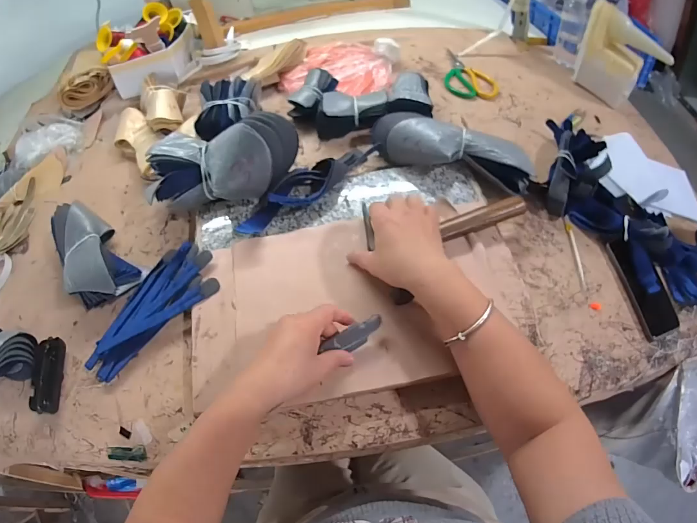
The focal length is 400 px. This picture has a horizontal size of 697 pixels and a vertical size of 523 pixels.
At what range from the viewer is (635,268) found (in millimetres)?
448

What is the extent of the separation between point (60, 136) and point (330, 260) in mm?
681

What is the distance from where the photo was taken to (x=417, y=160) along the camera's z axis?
20.99 inches

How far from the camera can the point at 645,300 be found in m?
0.44

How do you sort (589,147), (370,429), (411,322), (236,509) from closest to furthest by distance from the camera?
(370,429) < (411,322) < (589,147) < (236,509)

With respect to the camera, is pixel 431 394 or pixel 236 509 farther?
pixel 236 509

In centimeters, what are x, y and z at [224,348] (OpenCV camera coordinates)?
(-13.9, 9.8, 42.5)

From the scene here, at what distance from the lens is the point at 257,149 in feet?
1.57

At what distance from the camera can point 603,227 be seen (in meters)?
0.48

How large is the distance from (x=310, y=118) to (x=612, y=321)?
21.36 inches

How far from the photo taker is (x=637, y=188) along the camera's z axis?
0.49m

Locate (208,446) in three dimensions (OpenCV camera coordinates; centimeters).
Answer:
(-11.8, 15.9, 30.1)

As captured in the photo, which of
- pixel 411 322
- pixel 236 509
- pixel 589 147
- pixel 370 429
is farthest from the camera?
pixel 236 509

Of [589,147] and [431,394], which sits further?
[589,147]

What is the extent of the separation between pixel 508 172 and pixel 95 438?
64.1 cm

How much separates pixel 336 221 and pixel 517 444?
13.11 inches

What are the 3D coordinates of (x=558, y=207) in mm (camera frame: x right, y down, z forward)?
(296, -80, 499)

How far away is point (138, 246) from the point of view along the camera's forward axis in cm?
53.6

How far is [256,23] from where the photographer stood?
83.4cm

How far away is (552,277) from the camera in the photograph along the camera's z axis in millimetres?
470

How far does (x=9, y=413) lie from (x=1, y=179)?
0.56 m

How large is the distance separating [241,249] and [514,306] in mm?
341

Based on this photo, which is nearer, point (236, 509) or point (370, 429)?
point (370, 429)
